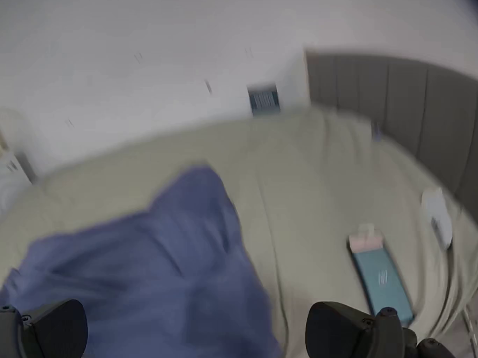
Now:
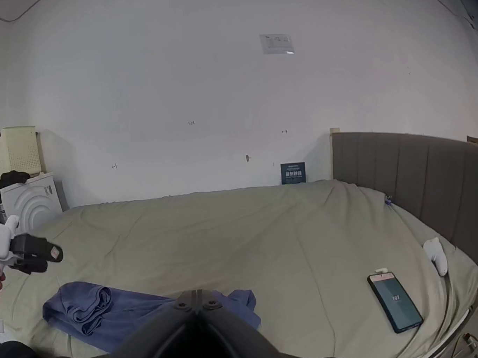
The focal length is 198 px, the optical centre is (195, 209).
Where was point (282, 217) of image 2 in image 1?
[242, 152]
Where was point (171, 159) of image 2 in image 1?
[125, 102]
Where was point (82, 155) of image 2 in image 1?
[36, 121]
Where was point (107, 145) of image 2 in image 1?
[57, 103]
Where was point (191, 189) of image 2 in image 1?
[152, 129]
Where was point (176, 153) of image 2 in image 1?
[129, 95]
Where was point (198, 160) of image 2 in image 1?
[154, 98]
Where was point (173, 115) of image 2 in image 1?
[119, 55]
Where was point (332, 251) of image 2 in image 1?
[299, 198]
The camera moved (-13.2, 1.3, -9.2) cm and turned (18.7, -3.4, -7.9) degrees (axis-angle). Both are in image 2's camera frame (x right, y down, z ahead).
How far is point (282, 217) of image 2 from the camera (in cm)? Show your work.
Match in image 1: (242, 152)
Lens distortion: too large to triangulate
Depth ≈ 68.7 cm
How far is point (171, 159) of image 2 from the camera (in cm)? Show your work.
Match in image 1: (125, 102)
Lens distortion: too large to triangulate
Depth ≈ 134.7 cm
